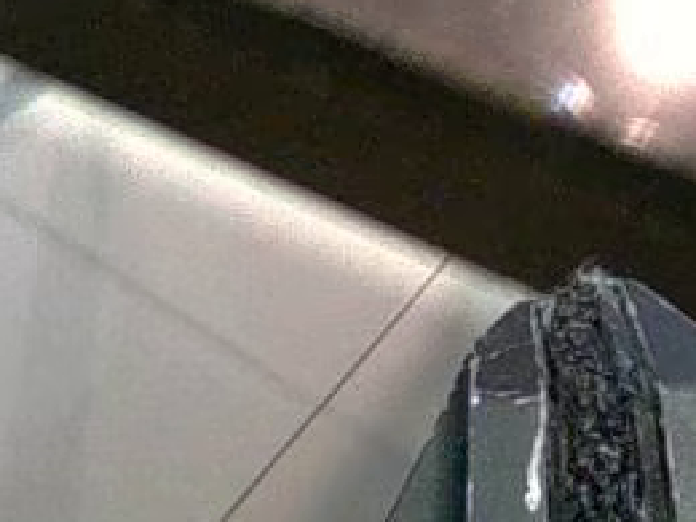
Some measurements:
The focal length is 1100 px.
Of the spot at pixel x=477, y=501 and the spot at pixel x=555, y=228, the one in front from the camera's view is the spot at pixel x=477, y=501.
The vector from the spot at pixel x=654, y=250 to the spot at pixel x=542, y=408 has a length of 14 centimeters.
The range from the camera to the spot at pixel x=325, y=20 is 22 centimeters.
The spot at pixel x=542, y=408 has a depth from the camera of 8 centimeters.
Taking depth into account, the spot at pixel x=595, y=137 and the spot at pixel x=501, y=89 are 2 centimeters apart.
